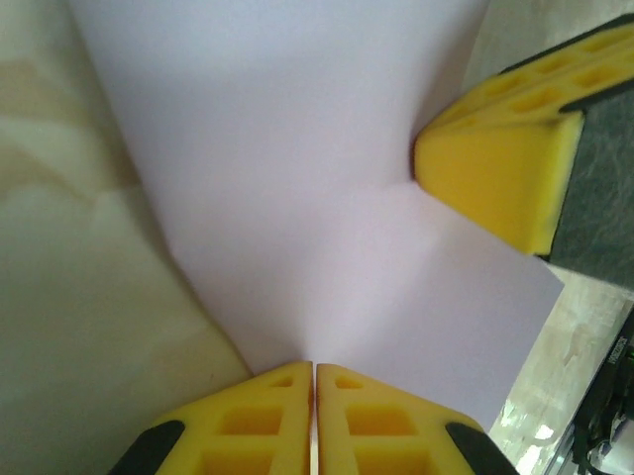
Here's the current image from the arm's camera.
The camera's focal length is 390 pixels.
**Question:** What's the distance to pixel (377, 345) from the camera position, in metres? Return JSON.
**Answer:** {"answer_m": 0.111}

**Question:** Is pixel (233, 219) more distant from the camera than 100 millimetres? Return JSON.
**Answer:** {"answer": false}

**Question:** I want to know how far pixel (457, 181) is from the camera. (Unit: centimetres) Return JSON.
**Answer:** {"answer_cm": 9.8}

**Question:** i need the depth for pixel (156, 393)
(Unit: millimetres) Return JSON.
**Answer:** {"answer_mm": 70}

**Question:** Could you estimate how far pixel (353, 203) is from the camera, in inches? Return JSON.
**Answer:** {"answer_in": 3.8}

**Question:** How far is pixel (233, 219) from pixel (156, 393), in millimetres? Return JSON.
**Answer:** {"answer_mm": 35}

